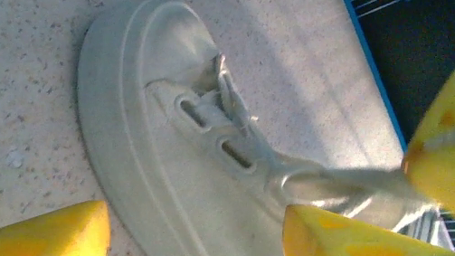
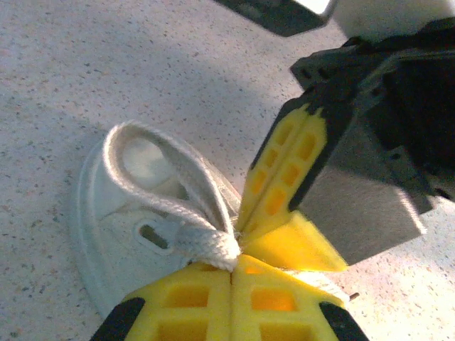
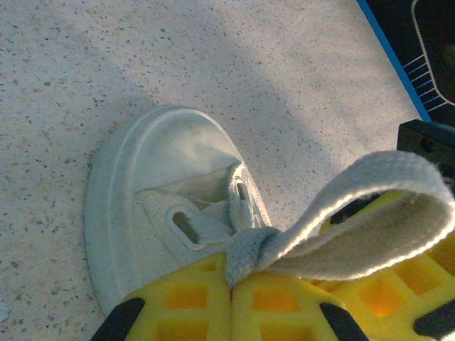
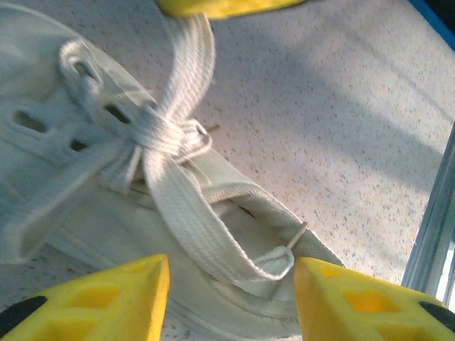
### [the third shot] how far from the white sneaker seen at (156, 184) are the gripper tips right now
Approximately 5.9 centimetres.

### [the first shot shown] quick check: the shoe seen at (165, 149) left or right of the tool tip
That's left.

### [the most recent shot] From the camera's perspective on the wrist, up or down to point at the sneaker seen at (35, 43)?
Up.

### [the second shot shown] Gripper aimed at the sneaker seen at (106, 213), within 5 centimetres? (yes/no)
no

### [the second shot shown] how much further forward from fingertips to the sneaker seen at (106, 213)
Estimated 4.5 centimetres.

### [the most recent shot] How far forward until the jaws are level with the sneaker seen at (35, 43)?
The sneaker seen at (35, 43) is 8.1 centimetres ahead.

